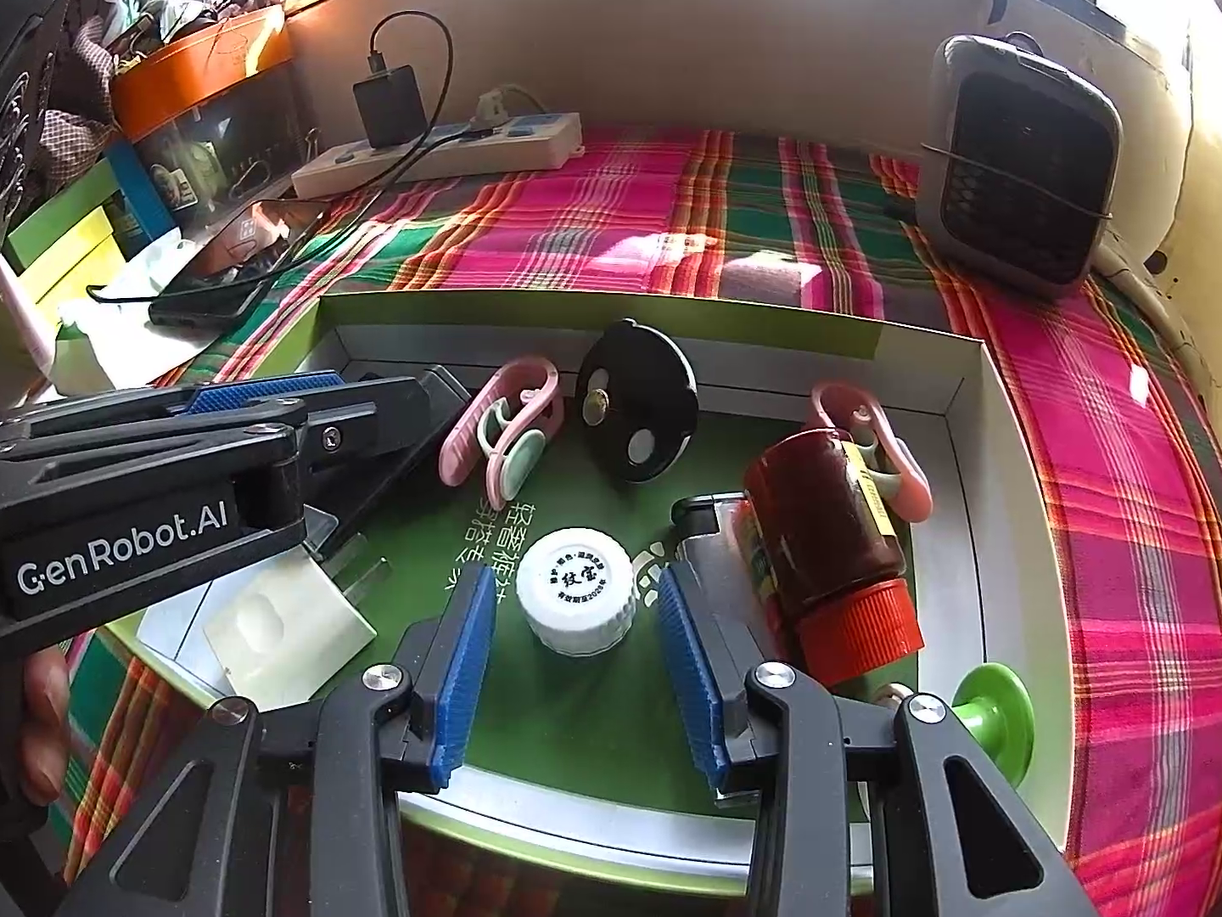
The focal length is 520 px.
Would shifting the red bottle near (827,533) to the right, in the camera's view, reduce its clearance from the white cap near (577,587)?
No
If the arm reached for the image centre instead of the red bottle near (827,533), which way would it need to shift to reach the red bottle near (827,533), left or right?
Right
